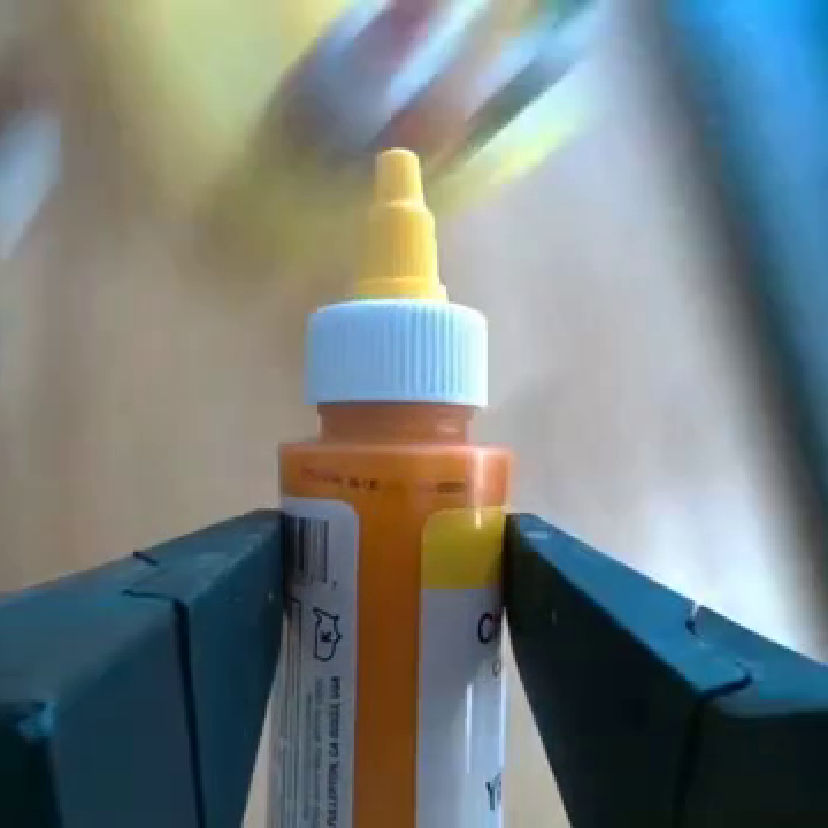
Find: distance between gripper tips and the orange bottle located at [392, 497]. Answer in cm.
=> About 2 cm.
